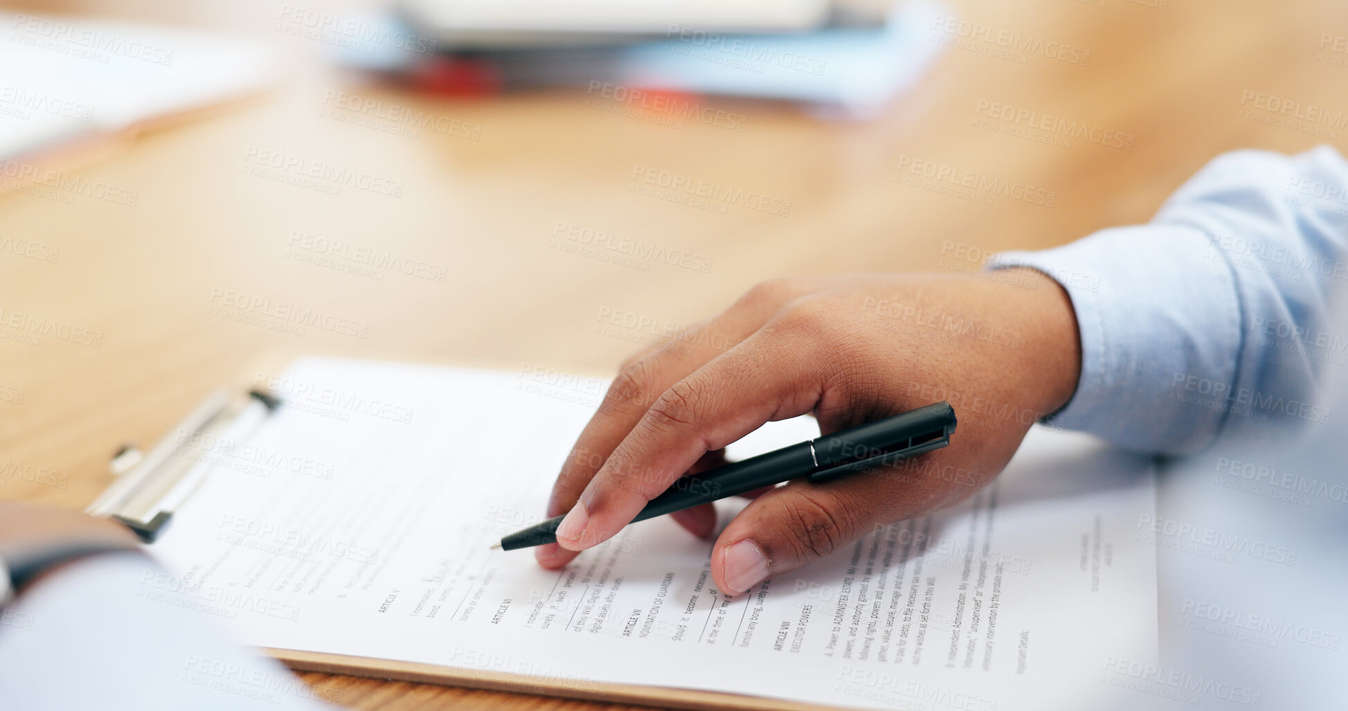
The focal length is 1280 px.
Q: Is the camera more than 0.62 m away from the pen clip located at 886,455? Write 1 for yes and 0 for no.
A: 0
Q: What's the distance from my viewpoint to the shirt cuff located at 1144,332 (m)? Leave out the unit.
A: 0.389
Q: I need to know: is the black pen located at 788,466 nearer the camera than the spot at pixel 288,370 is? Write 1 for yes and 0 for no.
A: 1
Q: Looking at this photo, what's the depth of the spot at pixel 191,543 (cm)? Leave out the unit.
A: 38.5
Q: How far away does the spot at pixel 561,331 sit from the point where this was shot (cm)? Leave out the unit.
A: 48.7
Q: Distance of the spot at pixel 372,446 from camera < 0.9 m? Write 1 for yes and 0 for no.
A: 1
